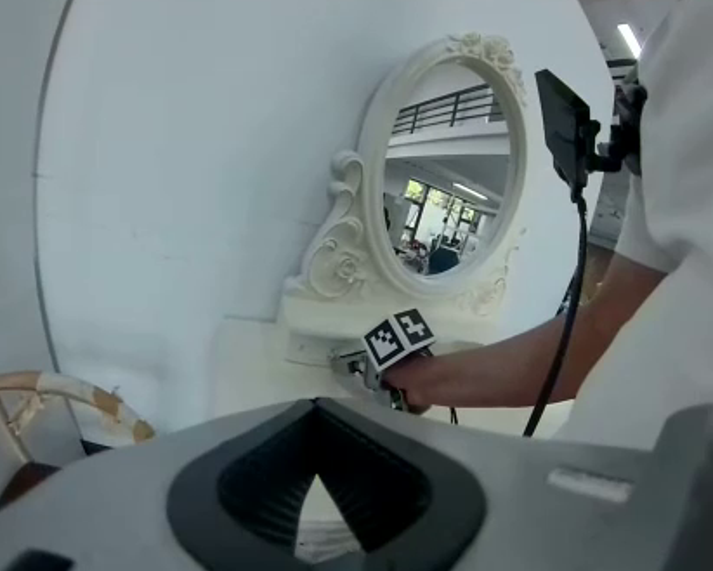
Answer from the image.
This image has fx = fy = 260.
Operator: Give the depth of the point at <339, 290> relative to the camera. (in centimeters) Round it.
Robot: Roughly 64 centimeters.
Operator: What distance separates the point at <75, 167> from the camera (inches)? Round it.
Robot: Roughly 14 inches.
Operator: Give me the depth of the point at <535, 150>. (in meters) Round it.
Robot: Roughly 0.81 meters.
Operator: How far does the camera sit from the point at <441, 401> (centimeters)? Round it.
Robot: Roughly 39 centimeters.
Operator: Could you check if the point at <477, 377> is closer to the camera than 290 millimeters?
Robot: No.
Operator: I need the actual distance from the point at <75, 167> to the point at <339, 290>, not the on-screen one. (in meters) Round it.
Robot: Roughly 0.70 meters.
